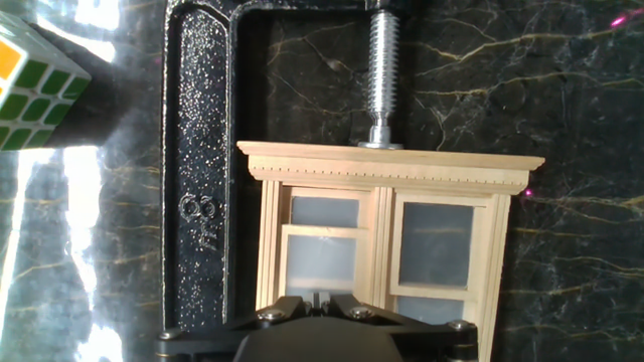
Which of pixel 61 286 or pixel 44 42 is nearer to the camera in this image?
pixel 44 42

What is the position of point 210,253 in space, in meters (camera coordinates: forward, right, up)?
(0.261, -0.066, -0.044)

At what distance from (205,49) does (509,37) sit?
170mm

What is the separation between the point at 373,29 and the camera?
0.799 ft

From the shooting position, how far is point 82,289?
10.86 inches

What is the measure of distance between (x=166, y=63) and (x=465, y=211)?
7.35 inches

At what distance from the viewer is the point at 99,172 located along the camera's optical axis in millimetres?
270

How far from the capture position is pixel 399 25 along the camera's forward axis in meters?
0.257

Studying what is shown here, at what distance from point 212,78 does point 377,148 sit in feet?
0.325

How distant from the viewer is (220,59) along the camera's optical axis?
0.823 ft

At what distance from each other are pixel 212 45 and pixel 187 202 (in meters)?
0.089

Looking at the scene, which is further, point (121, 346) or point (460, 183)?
point (121, 346)

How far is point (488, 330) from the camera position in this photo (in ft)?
0.859

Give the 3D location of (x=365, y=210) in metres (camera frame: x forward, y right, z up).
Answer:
(0.261, 0.024, -0.019)

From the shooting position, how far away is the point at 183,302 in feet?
0.871

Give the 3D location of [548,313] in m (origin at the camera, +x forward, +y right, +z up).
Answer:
(0.271, 0.133, -0.081)

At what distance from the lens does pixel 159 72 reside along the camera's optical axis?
26.3cm

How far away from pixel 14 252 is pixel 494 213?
11.16 inches

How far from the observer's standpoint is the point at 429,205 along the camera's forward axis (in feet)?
0.850

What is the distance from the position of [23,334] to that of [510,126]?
0.318 metres

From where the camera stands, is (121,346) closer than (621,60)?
No
